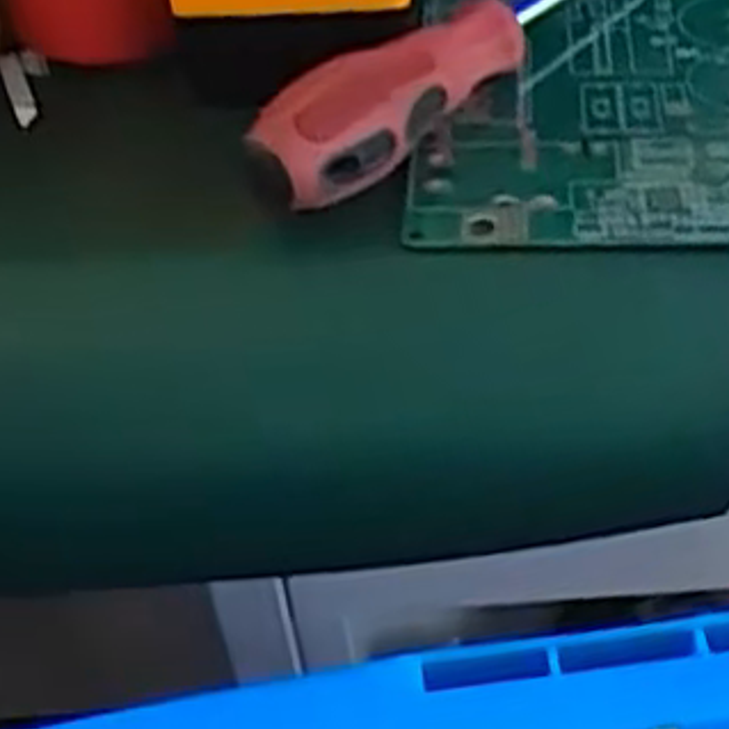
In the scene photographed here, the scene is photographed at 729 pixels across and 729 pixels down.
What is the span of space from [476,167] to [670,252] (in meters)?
0.065

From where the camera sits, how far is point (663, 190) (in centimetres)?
41.1

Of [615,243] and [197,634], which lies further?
[197,634]

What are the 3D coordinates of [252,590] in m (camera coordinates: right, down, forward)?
(-0.034, 0.069, 0.448)

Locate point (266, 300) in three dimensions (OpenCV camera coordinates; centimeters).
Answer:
(-2.7, -1.8, 40.7)

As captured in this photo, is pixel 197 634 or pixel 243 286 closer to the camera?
pixel 243 286

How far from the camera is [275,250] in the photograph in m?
0.411

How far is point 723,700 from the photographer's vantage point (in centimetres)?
35.9

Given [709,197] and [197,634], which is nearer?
[709,197]

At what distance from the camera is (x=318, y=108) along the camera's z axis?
39.7cm

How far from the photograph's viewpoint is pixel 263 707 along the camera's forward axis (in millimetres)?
368

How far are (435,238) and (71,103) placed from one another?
0.147 m

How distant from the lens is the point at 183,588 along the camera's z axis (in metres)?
0.442

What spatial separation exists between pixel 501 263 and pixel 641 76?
97mm

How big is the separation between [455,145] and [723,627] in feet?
0.537

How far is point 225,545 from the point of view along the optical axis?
0.438 metres

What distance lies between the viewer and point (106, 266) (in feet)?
1.371

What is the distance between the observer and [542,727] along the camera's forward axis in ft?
1.178

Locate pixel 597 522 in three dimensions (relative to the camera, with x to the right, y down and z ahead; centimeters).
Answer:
(7.0, 4.7, 42.9)

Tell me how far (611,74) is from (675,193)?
0.225 ft

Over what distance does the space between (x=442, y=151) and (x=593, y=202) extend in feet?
0.179
